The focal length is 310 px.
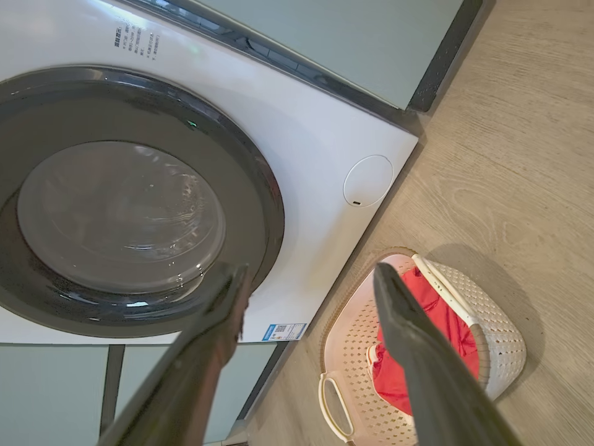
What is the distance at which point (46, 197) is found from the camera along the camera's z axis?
1.508 feet

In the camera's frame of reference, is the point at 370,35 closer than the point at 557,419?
No

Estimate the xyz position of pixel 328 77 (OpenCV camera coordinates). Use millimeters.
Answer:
(50, -236, 493)

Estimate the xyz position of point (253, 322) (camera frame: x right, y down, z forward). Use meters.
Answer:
(-0.106, 0.239, 0.743)

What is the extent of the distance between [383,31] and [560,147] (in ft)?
1.015

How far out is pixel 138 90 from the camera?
374mm

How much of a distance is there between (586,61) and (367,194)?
1.261 ft

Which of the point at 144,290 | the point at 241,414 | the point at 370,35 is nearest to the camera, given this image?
the point at 370,35

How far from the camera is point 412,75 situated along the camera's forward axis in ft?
1.732

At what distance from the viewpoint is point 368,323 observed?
0.552 m

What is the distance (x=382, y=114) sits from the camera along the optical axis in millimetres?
571

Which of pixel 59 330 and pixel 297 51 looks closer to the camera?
pixel 297 51

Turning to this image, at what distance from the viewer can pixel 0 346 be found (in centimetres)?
57.6

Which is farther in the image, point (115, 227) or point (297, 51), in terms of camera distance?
point (115, 227)

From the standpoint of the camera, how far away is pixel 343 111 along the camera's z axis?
1.686ft

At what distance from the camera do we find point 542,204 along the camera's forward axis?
0.406 meters

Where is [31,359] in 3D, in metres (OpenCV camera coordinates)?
(-0.534, 0.275, 0.612)

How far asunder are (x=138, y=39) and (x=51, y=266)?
0.398 meters

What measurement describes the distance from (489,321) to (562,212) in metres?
0.186

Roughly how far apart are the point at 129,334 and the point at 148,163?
1.119 feet

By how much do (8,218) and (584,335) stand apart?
77.9 cm

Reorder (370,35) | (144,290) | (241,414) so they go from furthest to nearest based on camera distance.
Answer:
(241,414) > (144,290) > (370,35)

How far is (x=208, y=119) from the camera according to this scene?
0.415 m
